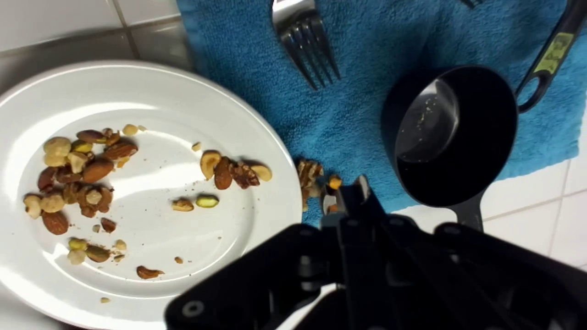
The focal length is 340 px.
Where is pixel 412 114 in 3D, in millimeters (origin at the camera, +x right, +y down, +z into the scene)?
(88, -40, 253)

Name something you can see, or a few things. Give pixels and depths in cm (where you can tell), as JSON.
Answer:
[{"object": "white plate", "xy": [281, 220]}, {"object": "blue towel", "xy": [350, 126], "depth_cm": 24.5}]

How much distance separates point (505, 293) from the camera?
105 mm

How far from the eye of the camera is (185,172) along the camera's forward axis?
231 millimetres

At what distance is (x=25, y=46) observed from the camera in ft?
0.629

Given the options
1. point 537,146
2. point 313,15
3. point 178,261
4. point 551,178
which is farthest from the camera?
point 551,178

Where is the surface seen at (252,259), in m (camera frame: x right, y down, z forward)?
(-0.014, 0.029, 0.105)

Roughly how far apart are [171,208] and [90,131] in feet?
0.234

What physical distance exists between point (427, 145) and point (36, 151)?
0.269m

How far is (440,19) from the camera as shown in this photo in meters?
0.228

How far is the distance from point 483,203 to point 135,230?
0.990 ft

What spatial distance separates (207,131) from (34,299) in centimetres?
17.6

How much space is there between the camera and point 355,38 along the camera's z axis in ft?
0.724

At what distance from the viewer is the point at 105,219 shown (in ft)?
0.765

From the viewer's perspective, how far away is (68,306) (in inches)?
9.79

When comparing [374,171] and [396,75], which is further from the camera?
[374,171]

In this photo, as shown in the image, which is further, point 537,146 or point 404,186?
point 537,146

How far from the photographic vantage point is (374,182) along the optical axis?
0.277 m
